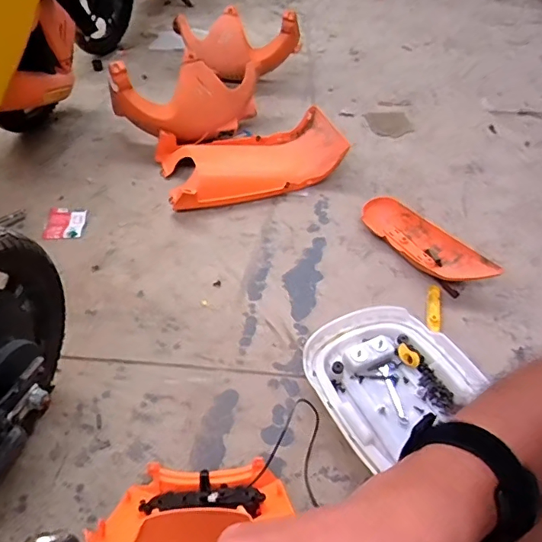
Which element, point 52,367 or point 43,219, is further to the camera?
point 43,219

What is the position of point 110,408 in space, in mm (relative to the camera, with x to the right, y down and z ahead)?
(-268, 229, 797)

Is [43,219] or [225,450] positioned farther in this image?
[43,219]

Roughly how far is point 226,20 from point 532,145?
110.5 cm

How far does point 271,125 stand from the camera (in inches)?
60.34

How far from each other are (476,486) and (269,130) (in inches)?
56.10

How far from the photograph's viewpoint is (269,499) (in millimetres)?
671

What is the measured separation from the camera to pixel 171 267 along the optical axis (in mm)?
1029

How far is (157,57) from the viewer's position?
6.002 ft

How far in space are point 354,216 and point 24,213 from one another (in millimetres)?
805

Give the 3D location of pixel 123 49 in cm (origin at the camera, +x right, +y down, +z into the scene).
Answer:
(-62.1, -92.8, 193.6)

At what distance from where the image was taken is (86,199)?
1.168 m

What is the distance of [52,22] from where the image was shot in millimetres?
1175

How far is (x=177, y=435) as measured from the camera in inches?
30.26

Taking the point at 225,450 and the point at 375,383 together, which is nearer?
the point at 225,450

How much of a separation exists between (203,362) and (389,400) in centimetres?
33.2

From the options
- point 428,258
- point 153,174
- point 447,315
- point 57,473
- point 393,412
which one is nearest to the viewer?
point 57,473

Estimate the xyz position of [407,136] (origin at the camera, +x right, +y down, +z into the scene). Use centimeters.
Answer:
(44.6, -44.3, 154.4)

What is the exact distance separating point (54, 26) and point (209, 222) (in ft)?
2.169

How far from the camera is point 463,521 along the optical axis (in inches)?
8.56

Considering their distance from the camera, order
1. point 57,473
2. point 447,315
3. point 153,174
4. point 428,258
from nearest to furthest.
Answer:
point 57,473 < point 447,315 < point 428,258 < point 153,174

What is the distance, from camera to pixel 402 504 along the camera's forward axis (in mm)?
224

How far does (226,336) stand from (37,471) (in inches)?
14.63
